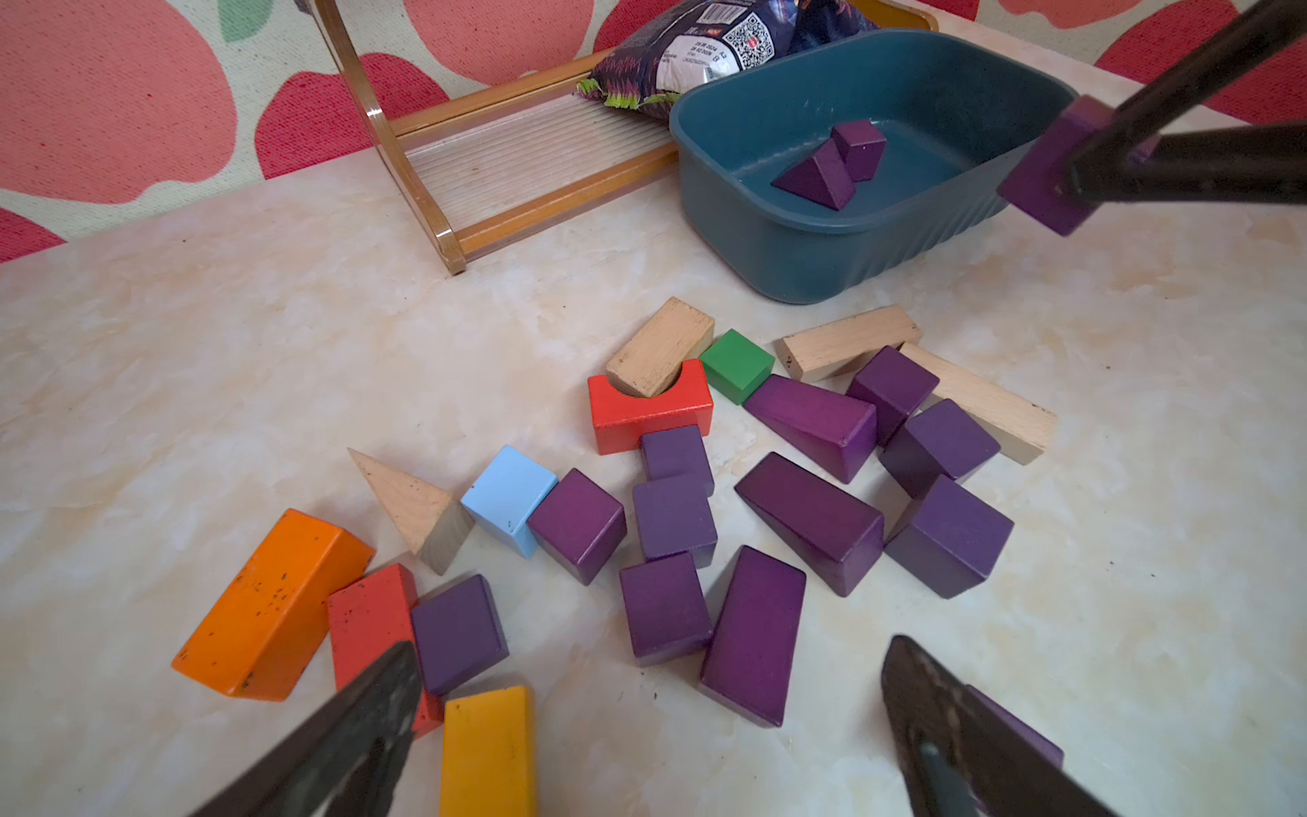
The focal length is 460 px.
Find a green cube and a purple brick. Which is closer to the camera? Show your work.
Green cube: pixel (737, 364), depth ≈ 24.4 cm
Purple brick: pixel (832, 529), depth ≈ 19.0 cm
Depths: 19.0 < 24.4
Closer to the camera: purple brick
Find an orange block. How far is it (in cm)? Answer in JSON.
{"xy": [256, 639], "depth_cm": 16.5}
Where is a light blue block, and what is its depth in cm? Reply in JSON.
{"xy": [510, 489], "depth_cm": 19.3}
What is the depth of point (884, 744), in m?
0.167
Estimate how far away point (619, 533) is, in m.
0.198
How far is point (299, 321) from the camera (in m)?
0.293
